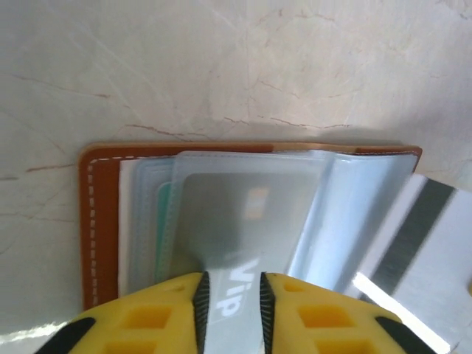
If you swept your gaze across the photo from one side edge to the other, which edge, right or left, should you start from to reach the teal card near (164, 214) as early as possible?
Answer:
Left.
Which way should the teal card near (164, 214) be pushed to move it toward the nearest side edge of the photo, left or right?
Answer:
Left.
